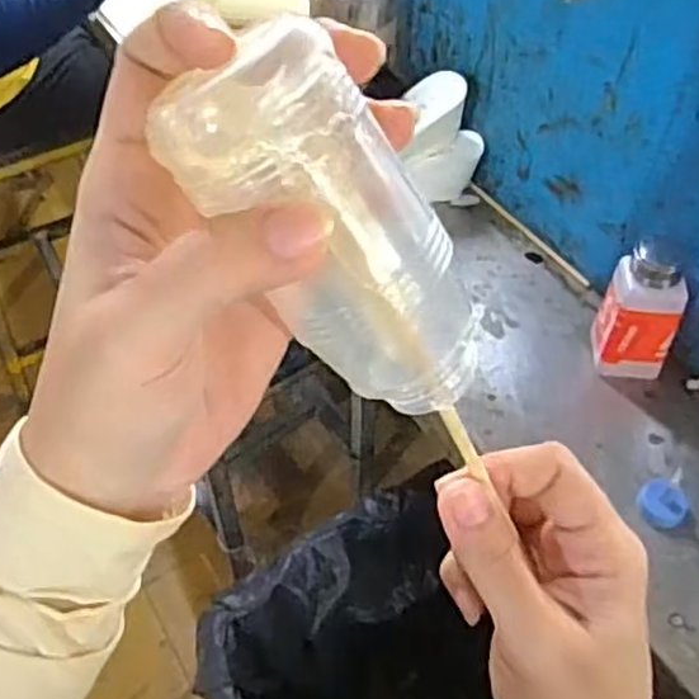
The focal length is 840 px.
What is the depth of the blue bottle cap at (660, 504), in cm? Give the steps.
Edge pixels: (663, 477), (663, 532)
Real size: about 4.2 cm
Apparent size = 532 - 477 = 55 px
Distance from the camera = focal length * real size / apparent size = 840 * 4.2 / 55 = 64.1 cm
